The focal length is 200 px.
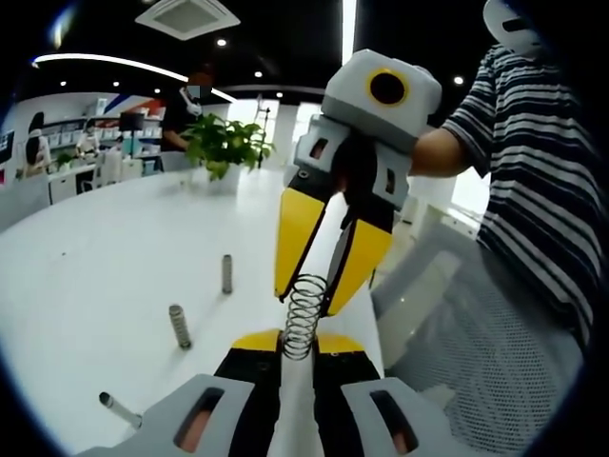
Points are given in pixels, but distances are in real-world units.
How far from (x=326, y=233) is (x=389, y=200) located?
435 mm

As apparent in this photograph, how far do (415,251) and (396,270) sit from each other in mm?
46

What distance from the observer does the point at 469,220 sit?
8.987 ft

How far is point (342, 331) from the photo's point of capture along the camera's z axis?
0.763ft

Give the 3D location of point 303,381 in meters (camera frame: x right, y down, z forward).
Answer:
(0.002, 0.142, 0.161)

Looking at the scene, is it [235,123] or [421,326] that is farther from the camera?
[235,123]

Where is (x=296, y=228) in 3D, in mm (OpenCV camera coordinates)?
(-2, -3, 84)

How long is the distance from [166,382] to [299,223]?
0.191 m

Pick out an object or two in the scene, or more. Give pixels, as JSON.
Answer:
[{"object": "spring", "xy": [304, 312]}, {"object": "table", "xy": [87, 258]}]

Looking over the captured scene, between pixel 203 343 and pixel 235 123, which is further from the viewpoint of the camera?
pixel 235 123

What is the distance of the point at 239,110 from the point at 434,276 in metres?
5.656

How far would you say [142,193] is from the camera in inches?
24.19

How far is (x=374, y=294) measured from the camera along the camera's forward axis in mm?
331

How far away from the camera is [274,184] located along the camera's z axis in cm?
116.3

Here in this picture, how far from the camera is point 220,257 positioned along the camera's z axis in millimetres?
339

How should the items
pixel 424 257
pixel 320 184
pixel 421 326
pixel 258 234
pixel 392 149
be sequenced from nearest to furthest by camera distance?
pixel 320 184 < pixel 392 149 < pixel 421 326 < pixel 424 257 < pixel 258 234

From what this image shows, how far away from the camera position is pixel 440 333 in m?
0.204

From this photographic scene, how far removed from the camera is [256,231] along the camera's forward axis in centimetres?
47.5
